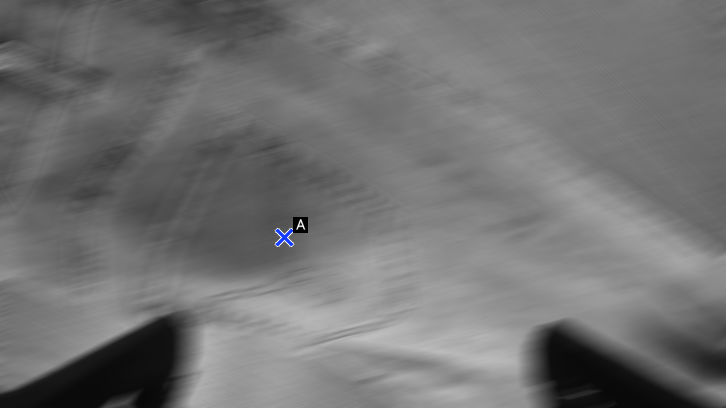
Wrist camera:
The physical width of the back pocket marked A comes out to 17 cm.
